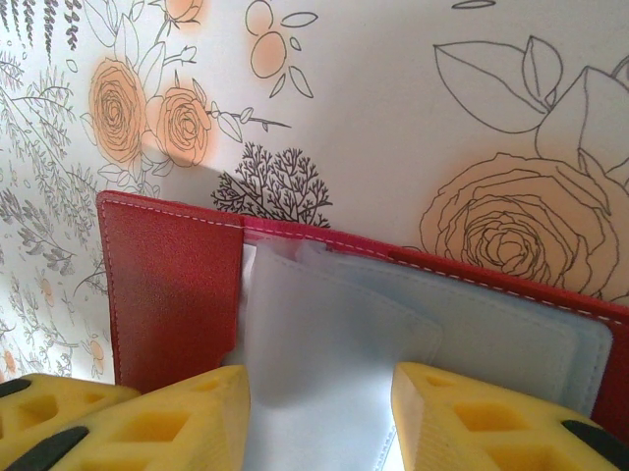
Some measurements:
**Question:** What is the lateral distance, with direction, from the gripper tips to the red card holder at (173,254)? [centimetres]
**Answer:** left 4.6 centimetres

